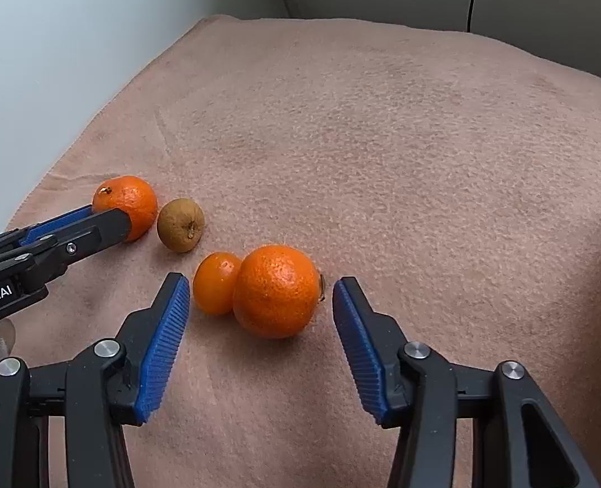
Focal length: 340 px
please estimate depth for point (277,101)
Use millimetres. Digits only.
208
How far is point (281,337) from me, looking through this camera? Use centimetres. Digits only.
12.9
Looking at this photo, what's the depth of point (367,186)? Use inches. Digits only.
6.4
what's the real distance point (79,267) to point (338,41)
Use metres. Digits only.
0.243
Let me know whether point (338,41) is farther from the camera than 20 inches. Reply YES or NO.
NO
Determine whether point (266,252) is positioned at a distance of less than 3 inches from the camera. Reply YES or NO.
NO
